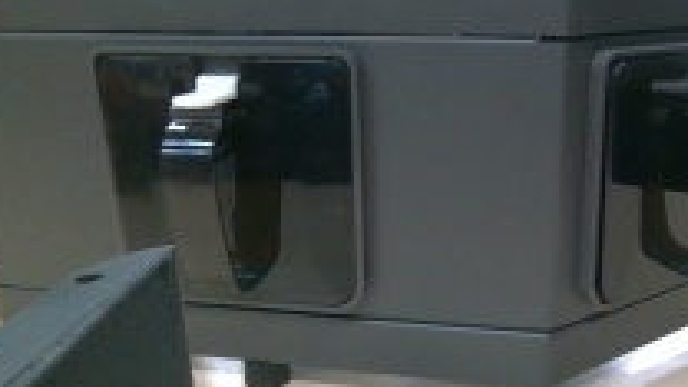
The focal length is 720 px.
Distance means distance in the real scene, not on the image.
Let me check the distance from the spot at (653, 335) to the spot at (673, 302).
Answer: 1.1 cm
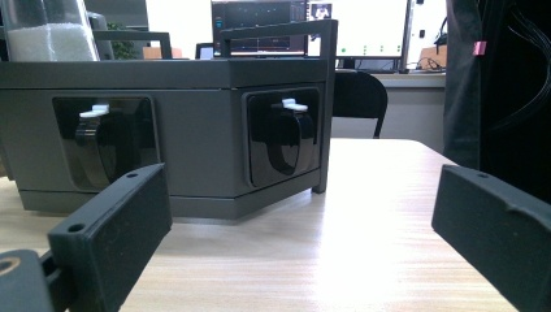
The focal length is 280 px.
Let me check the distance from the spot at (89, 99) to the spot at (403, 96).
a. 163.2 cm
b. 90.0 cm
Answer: a
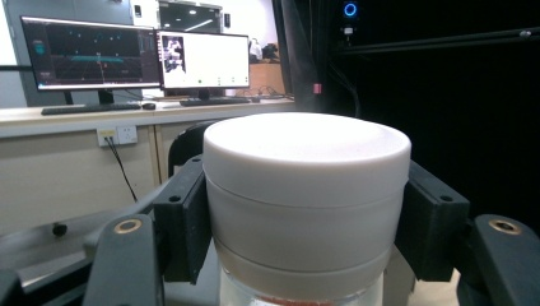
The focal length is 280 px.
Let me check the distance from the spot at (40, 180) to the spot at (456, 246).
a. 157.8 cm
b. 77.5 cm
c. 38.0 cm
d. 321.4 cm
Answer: a
